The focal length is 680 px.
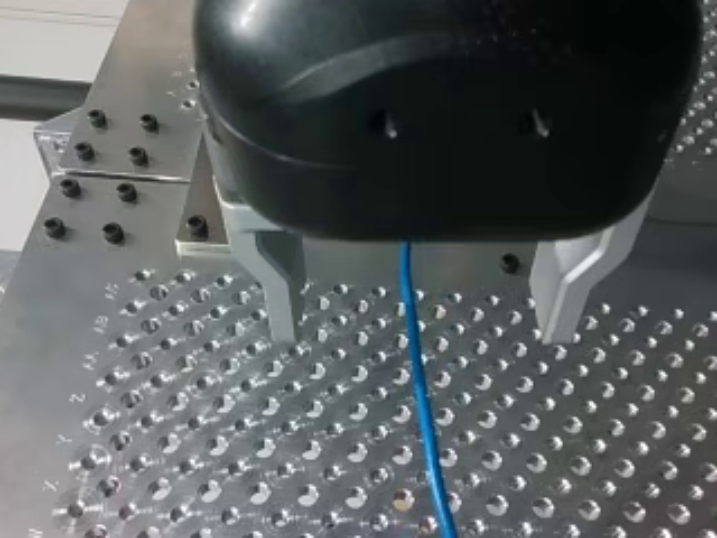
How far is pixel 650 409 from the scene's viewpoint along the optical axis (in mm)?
322

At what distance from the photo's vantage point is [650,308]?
14.27 inches

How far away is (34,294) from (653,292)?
0.319 meters

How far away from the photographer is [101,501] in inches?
10.73

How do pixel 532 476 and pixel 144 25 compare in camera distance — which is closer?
pixel 532 476

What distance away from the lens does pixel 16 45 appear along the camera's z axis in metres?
1.542

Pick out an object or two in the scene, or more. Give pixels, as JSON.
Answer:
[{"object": "cable", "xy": [417, 382]}]

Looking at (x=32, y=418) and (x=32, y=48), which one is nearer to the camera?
(x=32, y=418)

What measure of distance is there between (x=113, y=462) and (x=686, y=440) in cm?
25.6

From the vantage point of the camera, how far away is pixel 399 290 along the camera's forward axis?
1.161ft

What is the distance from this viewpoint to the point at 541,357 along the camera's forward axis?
335 mm

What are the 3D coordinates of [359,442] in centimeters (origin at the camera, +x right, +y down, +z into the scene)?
(0.0, 7.7, 29.8)

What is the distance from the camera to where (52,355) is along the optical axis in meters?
0.313

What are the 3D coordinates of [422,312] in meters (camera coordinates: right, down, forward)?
(0.033, 0.022, 0.346)

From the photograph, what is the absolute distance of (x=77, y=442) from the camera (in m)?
0.287

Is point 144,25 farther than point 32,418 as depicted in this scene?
Yes

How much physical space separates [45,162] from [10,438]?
0.220 metres

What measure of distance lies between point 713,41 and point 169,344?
485 millimetres
